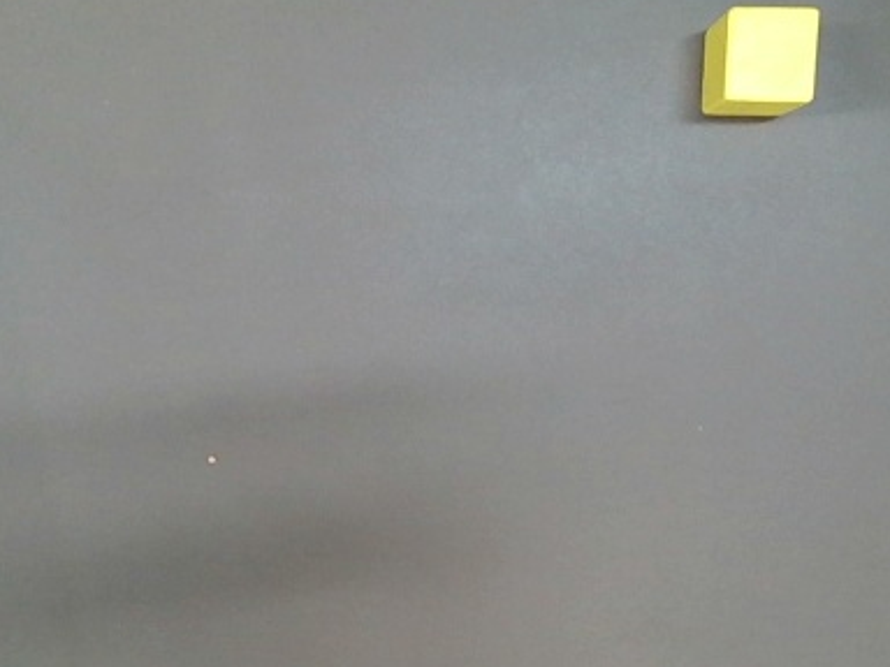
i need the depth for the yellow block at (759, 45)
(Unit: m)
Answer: 0.486 m
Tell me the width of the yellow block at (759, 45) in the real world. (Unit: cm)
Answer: 6.0 cm
